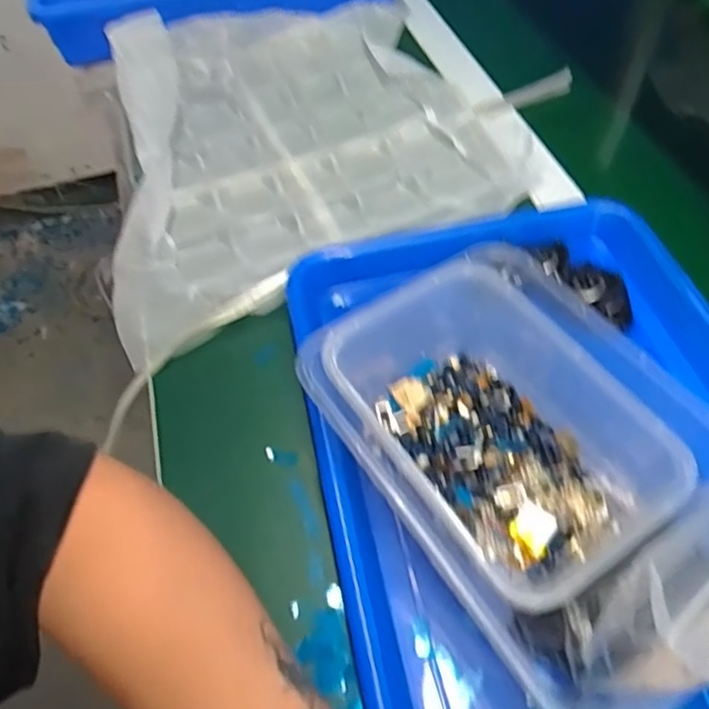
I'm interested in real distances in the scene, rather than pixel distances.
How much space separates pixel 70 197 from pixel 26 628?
1.53 m

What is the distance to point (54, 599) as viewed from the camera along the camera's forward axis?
0.28 m

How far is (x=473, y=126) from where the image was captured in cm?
51.3

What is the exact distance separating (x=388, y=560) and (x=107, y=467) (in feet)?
0.47

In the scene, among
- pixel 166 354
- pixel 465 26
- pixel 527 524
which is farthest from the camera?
pixel 465 26

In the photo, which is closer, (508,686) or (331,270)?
(508,686)

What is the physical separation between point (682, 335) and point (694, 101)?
537mm

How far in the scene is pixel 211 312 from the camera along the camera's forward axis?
1.383ft

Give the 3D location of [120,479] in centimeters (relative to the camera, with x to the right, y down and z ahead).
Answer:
(-11.1, 5.9, 31.3)

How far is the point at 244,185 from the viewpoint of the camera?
510 mm

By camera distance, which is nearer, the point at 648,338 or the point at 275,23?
the point at 648,338

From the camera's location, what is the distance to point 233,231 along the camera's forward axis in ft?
1.57

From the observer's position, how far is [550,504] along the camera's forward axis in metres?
0.33

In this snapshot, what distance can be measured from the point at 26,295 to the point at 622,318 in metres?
1.41

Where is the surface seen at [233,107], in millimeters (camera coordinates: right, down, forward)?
(-110, -225, 578)

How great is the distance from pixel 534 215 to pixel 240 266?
21.1cm

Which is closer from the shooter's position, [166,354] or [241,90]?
[166,354]

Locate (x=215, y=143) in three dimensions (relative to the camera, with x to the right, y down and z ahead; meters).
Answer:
(-0.121, -0.185, 0.558)

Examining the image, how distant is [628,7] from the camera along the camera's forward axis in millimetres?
880

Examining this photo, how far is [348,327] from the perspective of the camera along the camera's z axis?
339 mm

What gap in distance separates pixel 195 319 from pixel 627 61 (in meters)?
0.85

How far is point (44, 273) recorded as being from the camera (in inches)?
58.48

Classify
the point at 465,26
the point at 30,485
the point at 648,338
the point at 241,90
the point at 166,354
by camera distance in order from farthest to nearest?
the point at 465,26 > the point at 241,90 > the point at 648,338 > the point at 166,354 > the point at 30,485
